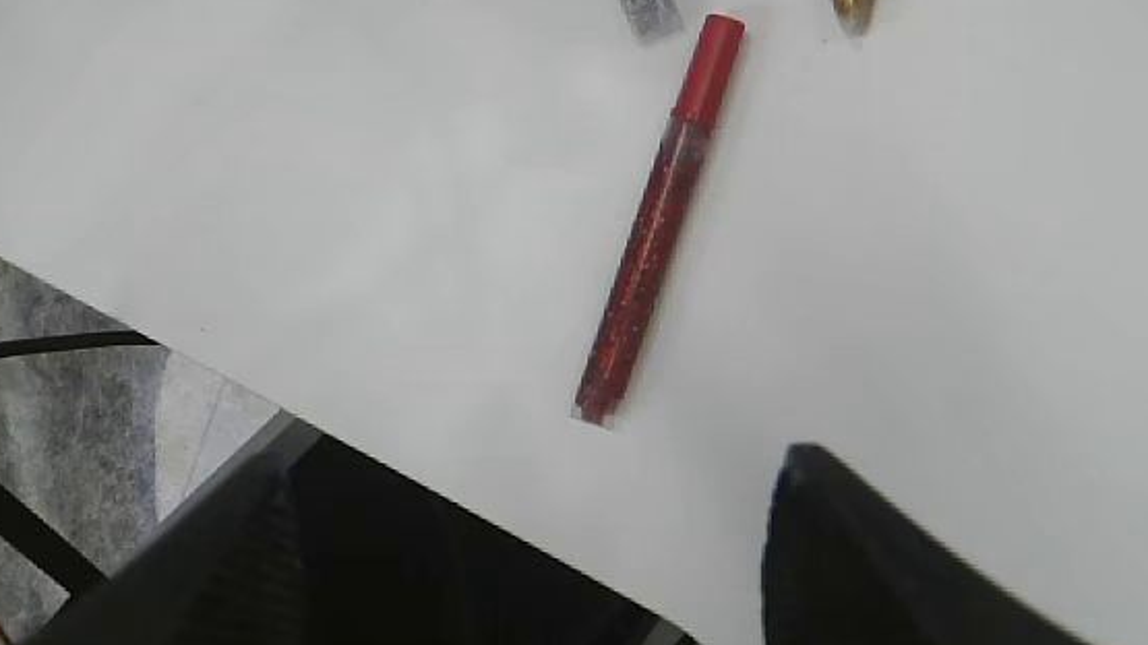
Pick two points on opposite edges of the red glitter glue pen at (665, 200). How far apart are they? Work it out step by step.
True span ≈ 13.0 cm
Endpoints: (591, 422), (727, 16)
Apparent span = √((727 - 591)² + (422 - 16)²) = 428 px
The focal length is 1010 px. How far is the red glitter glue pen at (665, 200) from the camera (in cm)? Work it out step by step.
Depth = focal length × true span / apparent span = 1010 × 13.0 / 428 = 30.7 cm
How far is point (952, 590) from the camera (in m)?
0.085
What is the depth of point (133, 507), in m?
1.246
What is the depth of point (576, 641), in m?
0.679
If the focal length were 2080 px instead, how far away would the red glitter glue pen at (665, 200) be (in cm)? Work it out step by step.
Depth = focal length × true span / apparent span = 2080 × 13.0 / 428 = 63.2 cm
